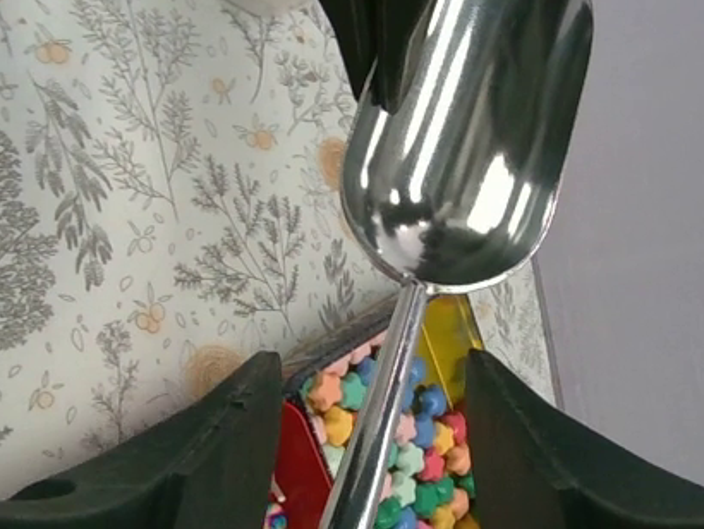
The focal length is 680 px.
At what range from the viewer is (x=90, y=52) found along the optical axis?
0.364 meters

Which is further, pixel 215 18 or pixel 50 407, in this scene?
pixel 215 18

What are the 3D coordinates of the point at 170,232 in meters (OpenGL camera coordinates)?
(-0.100, 0.017, -0.379)

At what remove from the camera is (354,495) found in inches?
6.12

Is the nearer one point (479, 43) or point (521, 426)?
point (521, 426)

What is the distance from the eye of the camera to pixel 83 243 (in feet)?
1.125

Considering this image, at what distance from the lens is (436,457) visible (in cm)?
47.0

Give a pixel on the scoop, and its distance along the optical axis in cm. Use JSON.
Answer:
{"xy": [473, 117], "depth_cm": 17.9}

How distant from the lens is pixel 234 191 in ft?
1.359

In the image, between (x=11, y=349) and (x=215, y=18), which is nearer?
(x=11, y=349)

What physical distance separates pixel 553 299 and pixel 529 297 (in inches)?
2.06

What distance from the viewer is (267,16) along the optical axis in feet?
1.478

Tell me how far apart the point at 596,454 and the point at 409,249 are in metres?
0.097

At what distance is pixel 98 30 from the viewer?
371mm

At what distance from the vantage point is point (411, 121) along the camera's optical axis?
183 mm

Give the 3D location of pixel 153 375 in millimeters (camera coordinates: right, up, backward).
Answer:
(-104, -58, -356)

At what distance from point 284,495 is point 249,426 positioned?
0.284 m

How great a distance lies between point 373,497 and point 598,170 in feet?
1.815
